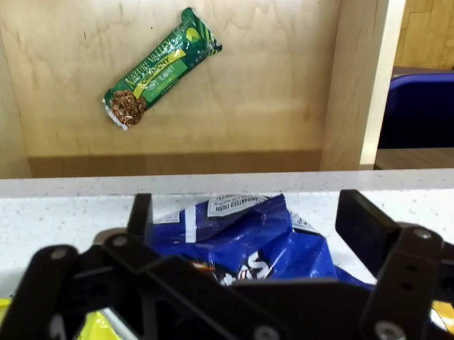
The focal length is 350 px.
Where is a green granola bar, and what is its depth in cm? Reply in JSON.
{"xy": [163, 71], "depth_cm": 35.0}
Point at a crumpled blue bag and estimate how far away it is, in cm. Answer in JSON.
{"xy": [243, 241], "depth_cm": 22.1}
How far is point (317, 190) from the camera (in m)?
0.254
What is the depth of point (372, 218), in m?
0.132
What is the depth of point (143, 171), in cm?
41.1
